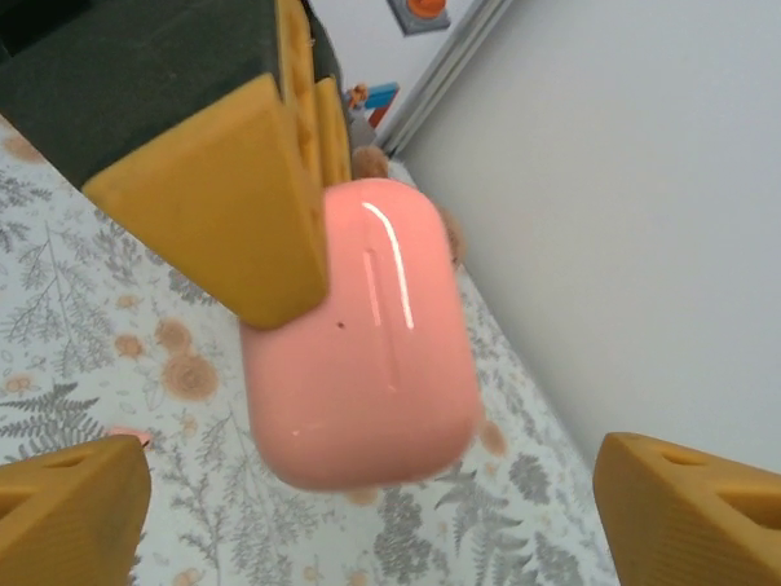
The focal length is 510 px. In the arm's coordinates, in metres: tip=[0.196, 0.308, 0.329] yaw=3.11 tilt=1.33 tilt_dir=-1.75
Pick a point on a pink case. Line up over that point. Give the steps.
Pink case: at (362, 391)
Spot straight below the gripper: (371, 460)
Error right in the picture ≈ -0.008 m
Error up in the picture ≈ 0.006 m
Picture right, in the arm's axes = (cos(yaw), sin(yaw)) = (cos(3.11), sin(3.11)) = (-1.000, 0.032)
Picture up, in the arm's axes = (-sin(yaw), cos(yaw)) = (-0.032, -1.000)
Move = error right · picture right + error up · picture up = -0.008 · (-1.000, 0.032) + 0.006 · (-0.032, -1.000) = (0.008, -0.006) m
Goal = tip + move = (0.196, 0.308) + (0.008, -0.006) = (0.204, 0.302) m
Length of the move = √(0.008² + (-0.006)²) = 0.010 m
Lined up before the move (within 0.02 m)? 0.010 < 0.02, so yes
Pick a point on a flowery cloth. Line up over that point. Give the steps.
Flowery cloth: at (84, 336)
Spot straight below the gripper: (371, 460)
Error right in the picture ≈ -0.085 m
Error up in the picture ≈ 0.218 m
Picture right, in the arm's axes = (cos(yaw), sin(yaw)) = (cos(3.11), sin(3.11)) = (-1.000, 0.032)
Picture up, in the arm's axes = (-sin(yaw), cos(yaw)) = (-0.032, -1.000)
Move = error right · picture right + error up · picture up = -0.085 · (-1.000, 0.032) + 0.218 · (-0.032, -1.000) = (0.078, -0.221) m
Goal = tip + move = (0.196, 0.308) + (0.078, -0.221) = (0.274, 0.087) m
Length of the move = √(0.078² + (-0.221)²) = 0.234 m
Lined up before the move (within 0.02 m)? 0.234 ≥ 0.02, so no
